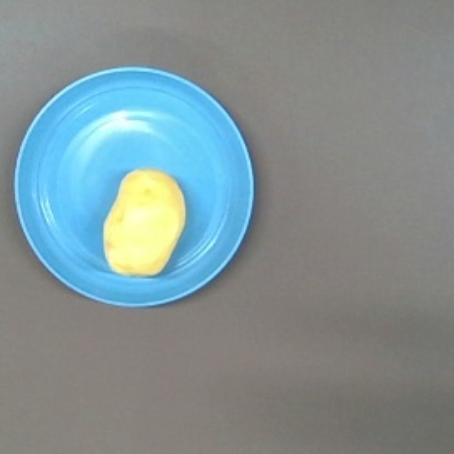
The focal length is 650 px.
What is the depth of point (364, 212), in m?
0.55
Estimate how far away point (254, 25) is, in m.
0.53
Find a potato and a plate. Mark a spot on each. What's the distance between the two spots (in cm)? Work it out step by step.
Potato: at (144, 221), depth ≈ 51.1 cm
Plate: at (122, 121), depth ≈ 53.7 cm
Offset across the image ≈ 8.7 cm
Depth offset = 53.7 − 51.1 = 2.6 cm
Distance = √(offset across the image² + depth offset²) = √(8.7² + 2.6²) = 9.1 cm
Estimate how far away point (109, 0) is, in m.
0.53
